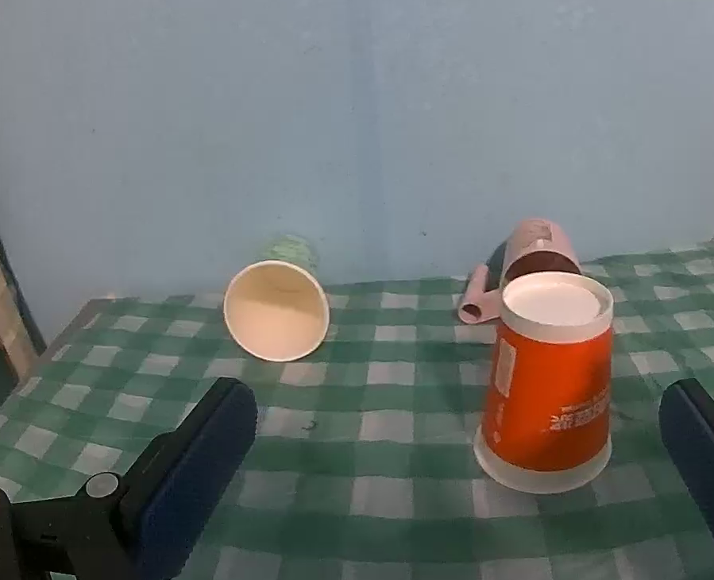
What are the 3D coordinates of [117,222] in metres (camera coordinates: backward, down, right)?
(-0.514, -0.069, -0.280)

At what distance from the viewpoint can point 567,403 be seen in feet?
0.76

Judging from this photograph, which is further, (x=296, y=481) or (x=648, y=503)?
(x=296, y=481)

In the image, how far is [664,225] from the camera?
49.5 centimetres

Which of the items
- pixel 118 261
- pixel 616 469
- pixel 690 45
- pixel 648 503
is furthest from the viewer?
pixel 118 261

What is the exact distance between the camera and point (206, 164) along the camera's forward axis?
483 millimetres

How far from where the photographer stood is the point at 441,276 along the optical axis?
20.49 inches

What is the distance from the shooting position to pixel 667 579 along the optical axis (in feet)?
0.59

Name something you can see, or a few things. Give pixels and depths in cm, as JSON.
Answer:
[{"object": "orange paper cup", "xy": [550, 395], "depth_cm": 23.1}, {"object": "green checked tablecloth", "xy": [380, 538], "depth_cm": 24.5}]

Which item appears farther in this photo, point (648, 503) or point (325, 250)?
point (325, 250)

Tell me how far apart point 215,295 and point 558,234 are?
1.195ft

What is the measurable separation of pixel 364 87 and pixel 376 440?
0.32 meters

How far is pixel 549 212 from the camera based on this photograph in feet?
1.62

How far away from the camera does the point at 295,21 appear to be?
41.5 cm

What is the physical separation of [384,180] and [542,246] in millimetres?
177

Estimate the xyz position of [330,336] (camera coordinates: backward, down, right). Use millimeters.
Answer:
(-437, 41, -24)

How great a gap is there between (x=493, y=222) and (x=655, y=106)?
8.92 inches

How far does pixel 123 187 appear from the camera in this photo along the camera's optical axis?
49.5cm
